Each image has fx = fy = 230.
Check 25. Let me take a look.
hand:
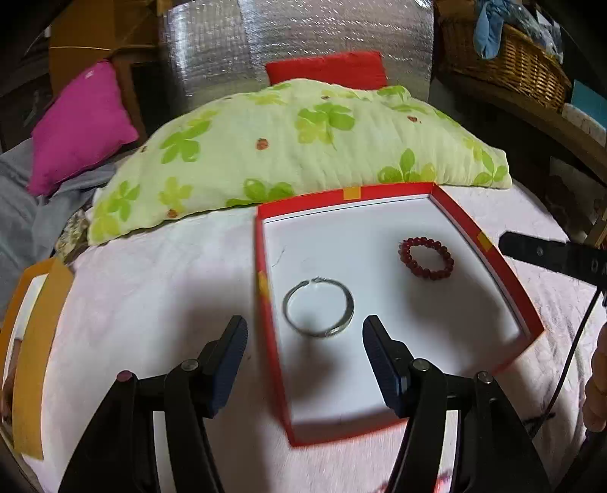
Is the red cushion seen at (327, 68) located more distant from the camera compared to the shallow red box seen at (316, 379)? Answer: Yes.
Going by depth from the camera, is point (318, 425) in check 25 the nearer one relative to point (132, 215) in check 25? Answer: Yes.
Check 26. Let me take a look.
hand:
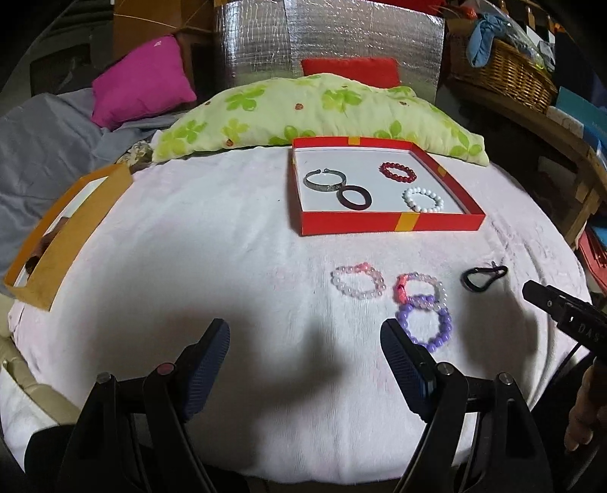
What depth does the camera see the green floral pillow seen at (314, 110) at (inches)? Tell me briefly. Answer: It's roughly 17.0 inches from the lens.
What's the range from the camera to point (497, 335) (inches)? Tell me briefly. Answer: It's roughly 6.6 inches from the lens.
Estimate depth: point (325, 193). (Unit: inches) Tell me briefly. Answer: Its depth is about 12.5 inches.
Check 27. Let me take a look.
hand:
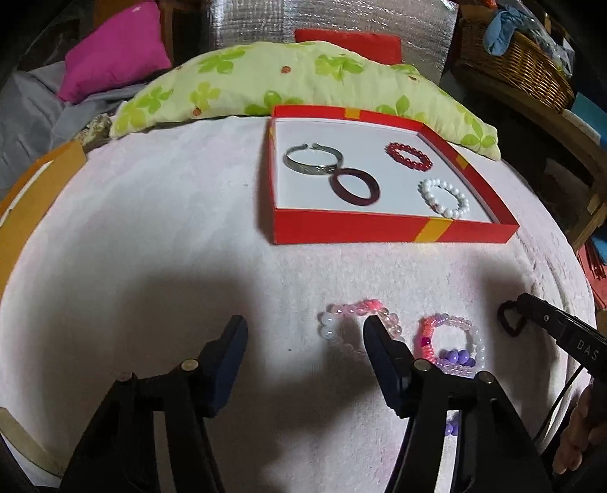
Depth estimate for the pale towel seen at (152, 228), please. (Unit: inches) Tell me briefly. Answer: 6.6 inches from the camera.
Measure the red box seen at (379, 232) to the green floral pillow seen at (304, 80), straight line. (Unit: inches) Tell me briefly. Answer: Just about 13.0 inches.
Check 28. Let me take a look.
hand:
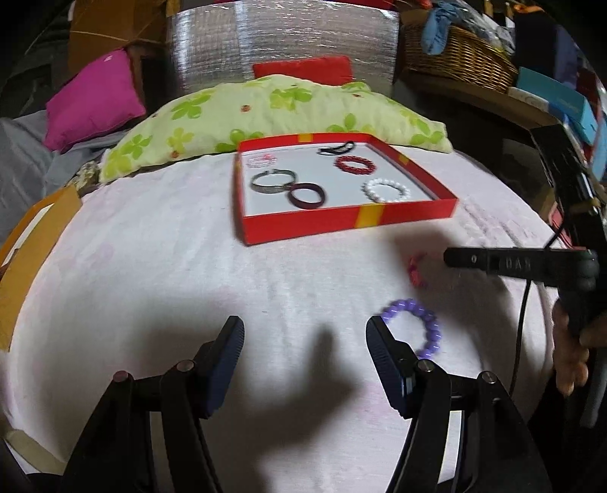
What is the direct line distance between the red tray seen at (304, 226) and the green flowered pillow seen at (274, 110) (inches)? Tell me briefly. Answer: Just about 13.3 inches.
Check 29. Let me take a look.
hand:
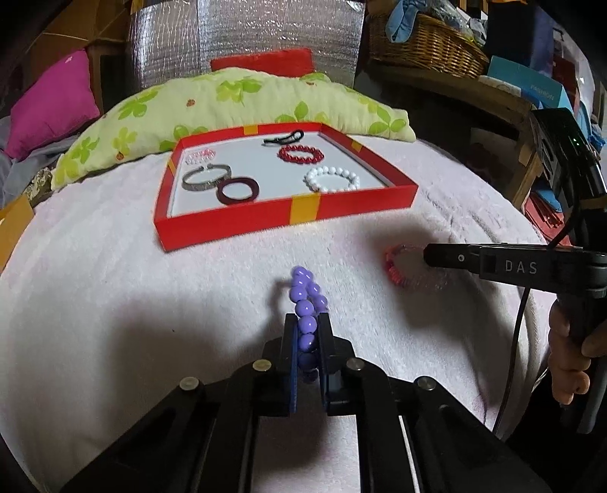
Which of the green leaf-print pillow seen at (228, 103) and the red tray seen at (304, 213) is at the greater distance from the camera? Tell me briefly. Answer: the green leaf-print pillow
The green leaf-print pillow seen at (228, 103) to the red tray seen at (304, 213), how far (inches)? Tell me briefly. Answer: It's about 13.3 inches.
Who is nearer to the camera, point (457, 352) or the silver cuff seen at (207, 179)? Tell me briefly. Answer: Point (457, 352) is closer to the camera.
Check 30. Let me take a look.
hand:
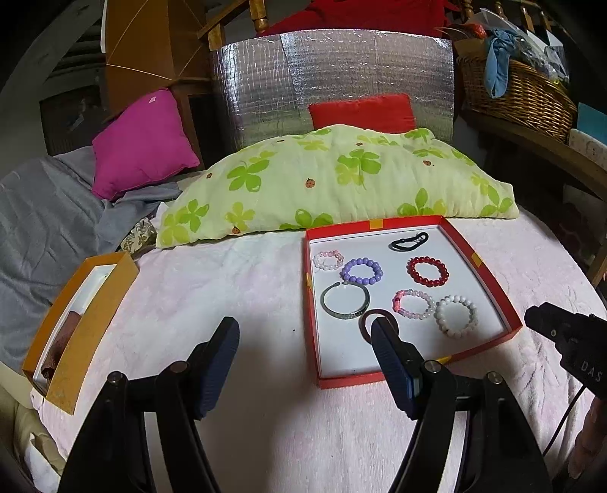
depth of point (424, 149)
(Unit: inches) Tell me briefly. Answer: I'd say 18.5 inches.
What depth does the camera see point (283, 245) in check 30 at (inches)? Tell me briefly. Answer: It's roughly 16.7 inches from the lens.
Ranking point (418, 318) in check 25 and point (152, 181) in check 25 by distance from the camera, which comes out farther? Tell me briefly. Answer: Probably point (152, 181) in check 25.
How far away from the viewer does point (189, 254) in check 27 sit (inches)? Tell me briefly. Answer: Point (189, 254) in check 27 sits about 6.1 inches away.
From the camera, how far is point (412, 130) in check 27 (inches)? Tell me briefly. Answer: 13.3 inches or so.
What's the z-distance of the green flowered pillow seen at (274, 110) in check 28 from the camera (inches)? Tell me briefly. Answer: It's roughly 15.9 inches from the lens.
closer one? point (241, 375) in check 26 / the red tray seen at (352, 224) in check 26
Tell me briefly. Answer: Pretty sure it's point (241, 375) in check 26.
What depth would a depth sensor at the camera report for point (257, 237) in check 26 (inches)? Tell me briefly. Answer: I'd estimate 10.4 inches.
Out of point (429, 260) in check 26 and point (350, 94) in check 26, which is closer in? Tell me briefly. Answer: Closer: point (429, 260) in check 26
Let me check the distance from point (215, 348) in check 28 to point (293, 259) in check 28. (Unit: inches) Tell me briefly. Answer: Best guess: 5.0 inches.
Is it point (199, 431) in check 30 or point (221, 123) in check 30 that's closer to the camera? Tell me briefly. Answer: Point (199, 431) in check 30 is nearer.
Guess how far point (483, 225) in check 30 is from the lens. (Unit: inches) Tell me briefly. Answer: Depth: 15.7 inches.
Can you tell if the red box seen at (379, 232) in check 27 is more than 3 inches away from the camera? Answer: Yes.
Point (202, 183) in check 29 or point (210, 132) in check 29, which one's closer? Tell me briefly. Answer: Point (202, 183) in check 29 is closer.
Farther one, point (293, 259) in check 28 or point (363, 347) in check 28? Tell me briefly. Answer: Looks like point (293, 259) in check 28.
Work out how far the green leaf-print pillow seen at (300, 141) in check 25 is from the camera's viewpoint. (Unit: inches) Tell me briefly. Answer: 11.9 inches from the camera.
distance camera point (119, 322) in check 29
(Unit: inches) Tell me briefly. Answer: It's about 4.8 inches away.
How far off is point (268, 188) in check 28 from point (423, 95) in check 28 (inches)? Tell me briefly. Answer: roughly 43.5 inches
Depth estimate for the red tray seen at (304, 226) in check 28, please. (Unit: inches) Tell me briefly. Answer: Around 8.6 inches.
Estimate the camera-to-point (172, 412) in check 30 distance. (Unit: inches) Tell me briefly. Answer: 2.0 inches.
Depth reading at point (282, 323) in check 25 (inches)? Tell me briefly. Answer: The depth is 7.9 inches.
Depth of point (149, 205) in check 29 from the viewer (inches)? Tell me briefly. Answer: It's about 8.7 inches away.
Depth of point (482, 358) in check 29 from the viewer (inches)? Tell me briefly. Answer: It's 4.9 inches away.
